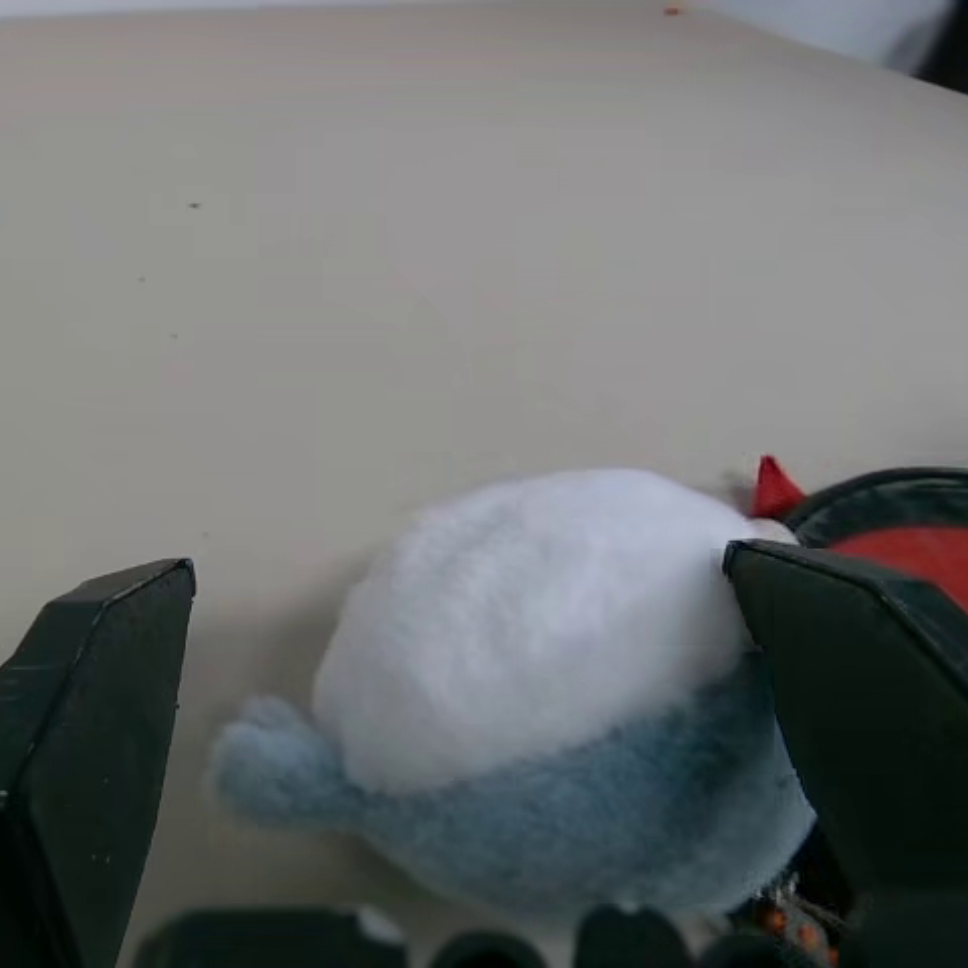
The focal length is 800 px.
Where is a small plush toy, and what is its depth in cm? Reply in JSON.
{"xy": [545, 727], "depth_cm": 8.8}
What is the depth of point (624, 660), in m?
0.091
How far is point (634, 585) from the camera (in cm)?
9.5
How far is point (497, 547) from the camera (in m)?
0.096
